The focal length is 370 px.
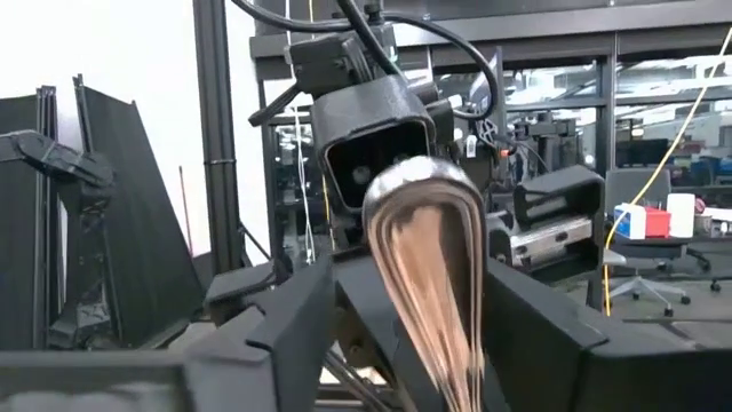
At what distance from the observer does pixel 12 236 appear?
6.802 ft

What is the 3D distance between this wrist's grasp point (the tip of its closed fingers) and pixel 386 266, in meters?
0.026

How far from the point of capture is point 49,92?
7.491ft

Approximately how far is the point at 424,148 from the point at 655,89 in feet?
13.409

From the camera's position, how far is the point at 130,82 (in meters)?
2.795

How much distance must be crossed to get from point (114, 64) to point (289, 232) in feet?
6.454

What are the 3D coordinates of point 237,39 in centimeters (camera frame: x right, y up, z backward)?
(-122.6, 152.0, -333.5)

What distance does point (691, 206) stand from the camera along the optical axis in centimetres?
201.9

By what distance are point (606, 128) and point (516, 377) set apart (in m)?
3.906

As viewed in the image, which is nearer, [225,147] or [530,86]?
[225,147]

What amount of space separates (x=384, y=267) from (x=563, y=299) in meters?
0.038

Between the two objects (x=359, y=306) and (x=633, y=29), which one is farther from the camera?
(x=633, y=29)

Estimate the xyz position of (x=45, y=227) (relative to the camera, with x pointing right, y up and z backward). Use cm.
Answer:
(-185.6, -11.3, -207.5)

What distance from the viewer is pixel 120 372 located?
35mm

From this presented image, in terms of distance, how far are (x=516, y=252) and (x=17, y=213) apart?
109.90 inches

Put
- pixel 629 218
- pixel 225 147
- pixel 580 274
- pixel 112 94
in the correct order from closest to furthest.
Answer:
1. pixel 580 274
2. pixel 225 147
3. pixel 629 218
4. pixel 112 94

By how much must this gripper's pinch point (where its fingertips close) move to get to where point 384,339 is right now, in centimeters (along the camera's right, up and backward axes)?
(-0.6, -3.4, -3.8)

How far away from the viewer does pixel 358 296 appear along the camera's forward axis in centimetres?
15.5

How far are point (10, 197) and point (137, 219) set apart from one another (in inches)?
27.24

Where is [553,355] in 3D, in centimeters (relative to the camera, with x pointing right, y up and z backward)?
(3.3, -2.7, -6.7)

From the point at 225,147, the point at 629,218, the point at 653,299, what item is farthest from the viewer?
the point at 653,299

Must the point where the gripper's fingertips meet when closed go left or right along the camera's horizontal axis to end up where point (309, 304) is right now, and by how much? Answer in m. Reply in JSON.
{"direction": "left", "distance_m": 0.024}

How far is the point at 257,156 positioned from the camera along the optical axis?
353.7cm

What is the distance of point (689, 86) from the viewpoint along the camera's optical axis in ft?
10.522

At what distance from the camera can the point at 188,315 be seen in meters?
3.190

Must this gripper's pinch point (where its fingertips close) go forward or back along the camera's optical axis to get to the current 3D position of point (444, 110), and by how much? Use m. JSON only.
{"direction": "forward", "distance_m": 0.059}
